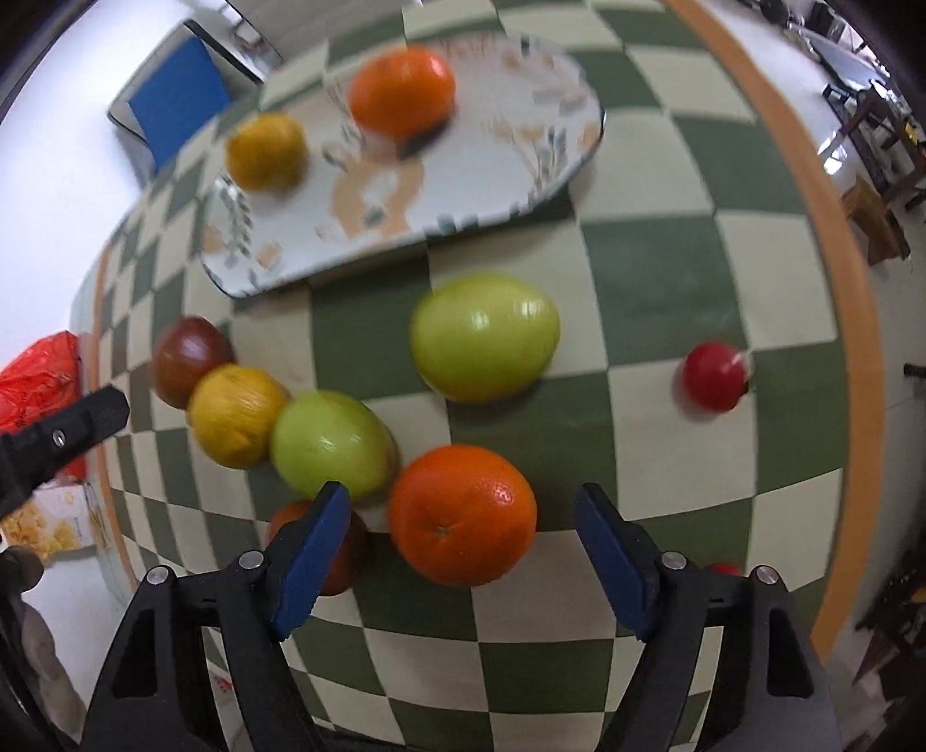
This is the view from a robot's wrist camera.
width across the green fruit near column 487, row 332 (inches) ... 2.2
